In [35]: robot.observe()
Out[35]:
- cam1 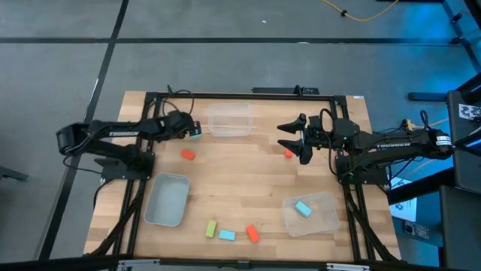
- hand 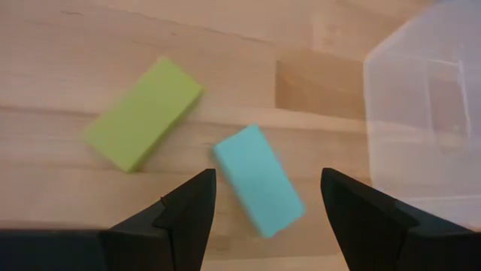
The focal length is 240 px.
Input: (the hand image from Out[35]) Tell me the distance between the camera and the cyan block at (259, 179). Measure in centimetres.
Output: 14.1
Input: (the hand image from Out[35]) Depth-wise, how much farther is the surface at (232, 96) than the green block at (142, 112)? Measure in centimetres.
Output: 3.0
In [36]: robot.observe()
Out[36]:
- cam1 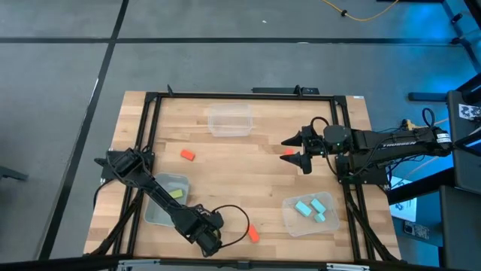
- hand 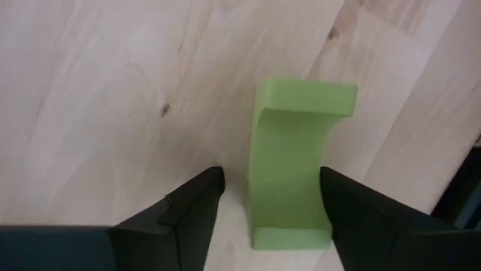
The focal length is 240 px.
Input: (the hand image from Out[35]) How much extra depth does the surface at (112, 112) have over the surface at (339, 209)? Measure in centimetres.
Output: 4.0
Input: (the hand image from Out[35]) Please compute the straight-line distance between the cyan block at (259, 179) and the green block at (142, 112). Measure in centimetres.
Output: 7.3
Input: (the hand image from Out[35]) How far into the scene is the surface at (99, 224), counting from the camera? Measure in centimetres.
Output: 12.6
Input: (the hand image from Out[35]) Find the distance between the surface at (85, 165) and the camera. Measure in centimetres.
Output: 12.7
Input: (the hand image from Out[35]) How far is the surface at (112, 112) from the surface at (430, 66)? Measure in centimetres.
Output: 25.5
